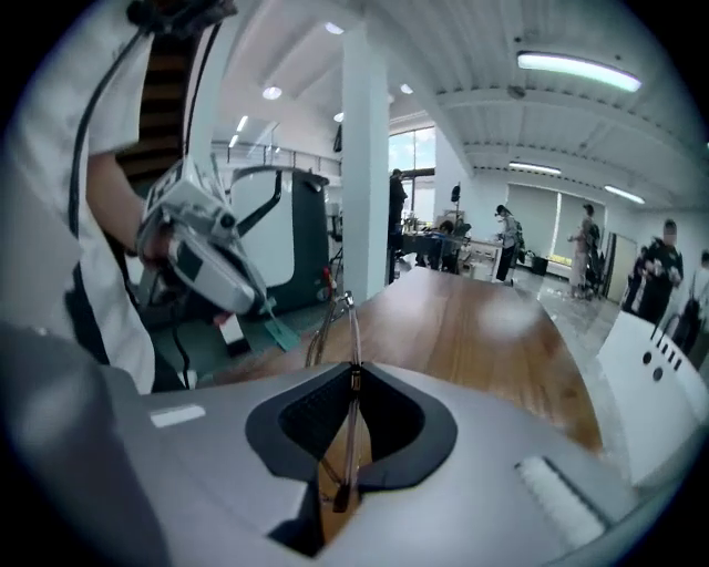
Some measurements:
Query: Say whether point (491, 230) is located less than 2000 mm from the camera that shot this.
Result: no
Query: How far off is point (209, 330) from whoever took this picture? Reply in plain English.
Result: That's 904 mm.
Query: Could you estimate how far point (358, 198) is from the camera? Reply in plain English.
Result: That's 961 mm.
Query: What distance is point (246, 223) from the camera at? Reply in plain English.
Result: Roughly 908 mm.
